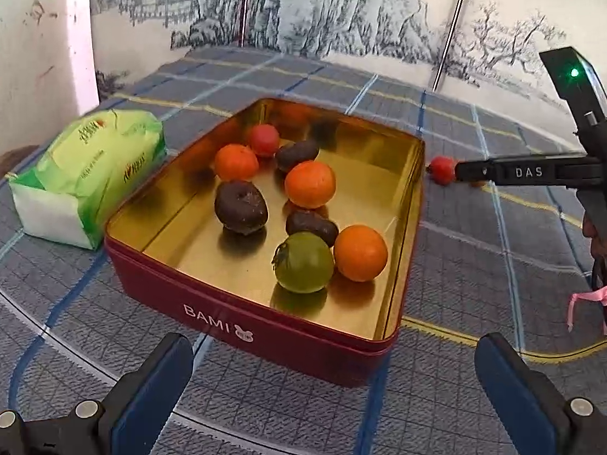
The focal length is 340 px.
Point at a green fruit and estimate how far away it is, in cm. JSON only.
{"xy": [304, 260], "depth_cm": 20.2}
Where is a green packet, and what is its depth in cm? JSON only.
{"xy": [67, 198], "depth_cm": 17.8}
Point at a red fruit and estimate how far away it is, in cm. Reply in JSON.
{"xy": [261, 136], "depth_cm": 31.2}
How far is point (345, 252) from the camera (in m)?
0.219
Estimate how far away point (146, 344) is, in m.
0.172
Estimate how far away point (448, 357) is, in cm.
20.4
